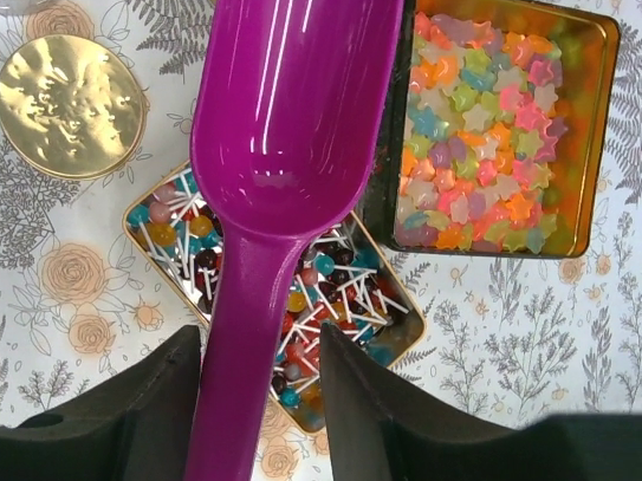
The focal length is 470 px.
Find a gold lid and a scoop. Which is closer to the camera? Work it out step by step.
Gold lid: pixel (70, 104), depth ≈ 27.5 cm
Scoop: pixel (296, 80), depth ≈ 14.1 cm
Depths: 14.1 < 27.5
Closer to the camera: scoop
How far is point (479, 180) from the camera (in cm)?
35.8
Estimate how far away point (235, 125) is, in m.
0.141
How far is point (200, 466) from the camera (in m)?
0.141
